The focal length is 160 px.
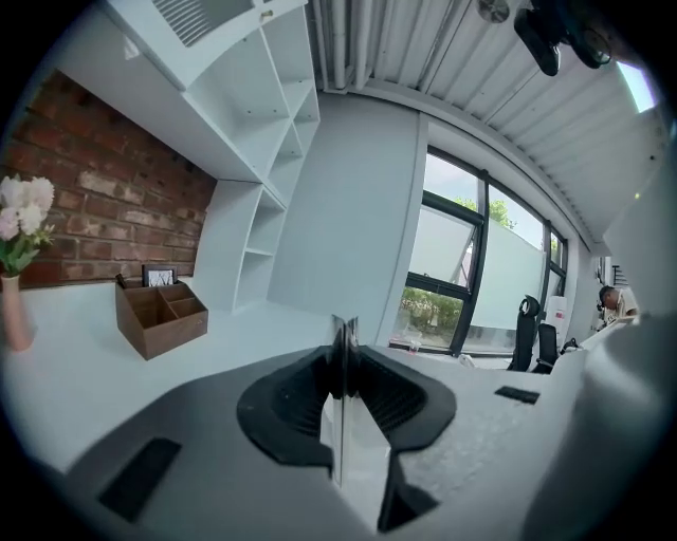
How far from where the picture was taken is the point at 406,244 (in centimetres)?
113.8

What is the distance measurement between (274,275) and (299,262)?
202mm

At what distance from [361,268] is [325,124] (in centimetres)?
127.0

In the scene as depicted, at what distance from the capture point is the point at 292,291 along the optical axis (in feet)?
3.56

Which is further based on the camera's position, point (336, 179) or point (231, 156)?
point (336, 179)

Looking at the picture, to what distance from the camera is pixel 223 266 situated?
0.53 metres

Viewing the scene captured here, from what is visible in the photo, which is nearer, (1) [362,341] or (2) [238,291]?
(2) [238,291]

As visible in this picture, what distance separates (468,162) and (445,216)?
0.89 metres

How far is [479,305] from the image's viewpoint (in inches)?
57.96

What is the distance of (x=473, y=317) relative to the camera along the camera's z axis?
147.0 centimetres

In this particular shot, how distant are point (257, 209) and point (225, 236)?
12.71 inches

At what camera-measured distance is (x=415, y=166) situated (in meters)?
1.14

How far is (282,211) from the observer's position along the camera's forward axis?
796 millimetres

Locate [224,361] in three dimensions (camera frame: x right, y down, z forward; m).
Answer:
(-0.268, 0.217, 0.295)

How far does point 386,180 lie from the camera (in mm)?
1121

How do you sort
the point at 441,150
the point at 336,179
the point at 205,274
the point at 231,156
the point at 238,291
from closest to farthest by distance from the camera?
1. the point at 231,156
2. the point at 205,274
3. the point at 238,291
4. the point at 336,179
5. the point at 441,150

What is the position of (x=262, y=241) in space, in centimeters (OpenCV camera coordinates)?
(-40.6, -14.8, 79.1)

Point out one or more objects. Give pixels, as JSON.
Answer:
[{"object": "organizer", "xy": [162, 318]}]
